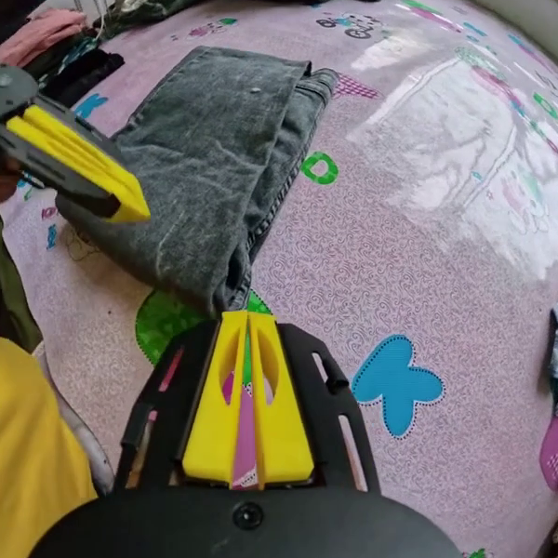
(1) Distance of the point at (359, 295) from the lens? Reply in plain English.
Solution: About 24.9 centimeters.
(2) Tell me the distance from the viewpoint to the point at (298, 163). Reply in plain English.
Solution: About 27.9 centimeters from the camera.
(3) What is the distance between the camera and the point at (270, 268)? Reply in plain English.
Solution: Approximately 26.7 centimeters.
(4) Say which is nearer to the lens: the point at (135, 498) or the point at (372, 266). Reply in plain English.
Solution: Should be the point at (135, 498).
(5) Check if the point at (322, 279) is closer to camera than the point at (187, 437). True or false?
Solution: false
